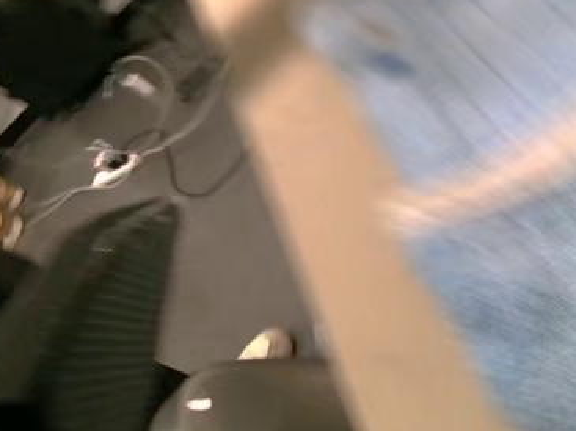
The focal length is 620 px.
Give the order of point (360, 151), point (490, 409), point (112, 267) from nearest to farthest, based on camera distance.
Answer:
point (112, 267), point (490, 409), point (360, 151)

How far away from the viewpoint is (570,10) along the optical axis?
0.624ft

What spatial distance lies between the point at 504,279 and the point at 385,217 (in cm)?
4.8

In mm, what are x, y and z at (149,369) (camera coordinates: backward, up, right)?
(-88, -21, -19)

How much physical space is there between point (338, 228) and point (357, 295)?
2.8 cm

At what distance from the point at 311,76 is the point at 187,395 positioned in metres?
0.246

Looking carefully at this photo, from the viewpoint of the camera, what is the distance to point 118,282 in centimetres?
7.7

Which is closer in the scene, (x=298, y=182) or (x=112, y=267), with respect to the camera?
(x=112, y=267)

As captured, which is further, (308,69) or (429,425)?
(308,69)

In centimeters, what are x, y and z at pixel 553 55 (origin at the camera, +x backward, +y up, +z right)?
(-18.7, 5.1, 8.5)

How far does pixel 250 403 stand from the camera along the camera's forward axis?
398 millimetres

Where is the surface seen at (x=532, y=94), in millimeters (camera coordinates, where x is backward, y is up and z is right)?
(-186, 38, 77)

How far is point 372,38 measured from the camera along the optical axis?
0.817 feet

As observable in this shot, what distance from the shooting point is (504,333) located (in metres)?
0.158

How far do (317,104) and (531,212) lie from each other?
0.110 m

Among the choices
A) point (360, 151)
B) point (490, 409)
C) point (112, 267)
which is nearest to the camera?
point (112, 267)

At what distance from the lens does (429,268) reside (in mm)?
181

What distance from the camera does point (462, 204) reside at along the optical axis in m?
0.184

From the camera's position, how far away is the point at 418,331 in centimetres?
17.5

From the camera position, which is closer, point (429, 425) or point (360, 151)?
point (429, 425)

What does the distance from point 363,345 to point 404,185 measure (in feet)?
0.178

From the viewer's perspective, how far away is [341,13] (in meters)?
0.271

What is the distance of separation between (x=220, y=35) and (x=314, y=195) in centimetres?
15.0
